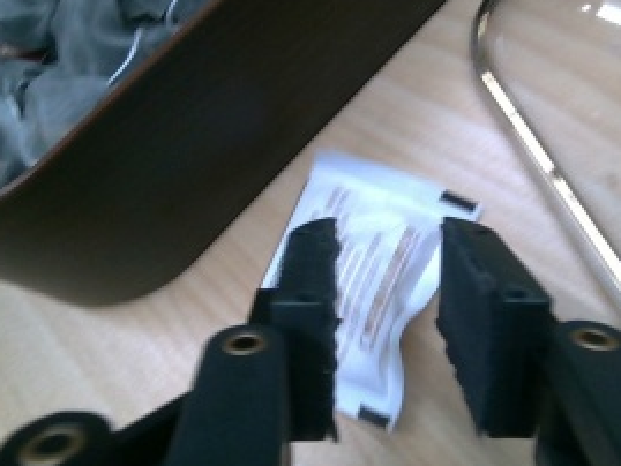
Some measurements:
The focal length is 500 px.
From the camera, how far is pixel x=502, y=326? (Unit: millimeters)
69
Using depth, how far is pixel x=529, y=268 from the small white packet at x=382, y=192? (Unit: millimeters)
47
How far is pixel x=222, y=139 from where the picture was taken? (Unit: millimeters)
132
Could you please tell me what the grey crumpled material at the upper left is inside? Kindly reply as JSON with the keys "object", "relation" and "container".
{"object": "grey crumpled material", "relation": "in", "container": "dark brown open container"}
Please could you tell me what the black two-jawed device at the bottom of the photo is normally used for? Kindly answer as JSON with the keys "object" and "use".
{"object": "black two-jawed gripper", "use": "grasping and holding objects"}
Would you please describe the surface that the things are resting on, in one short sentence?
They are resting on a light, wood-grained surface.
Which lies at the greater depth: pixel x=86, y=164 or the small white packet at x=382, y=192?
small white packet at x=382, y=192
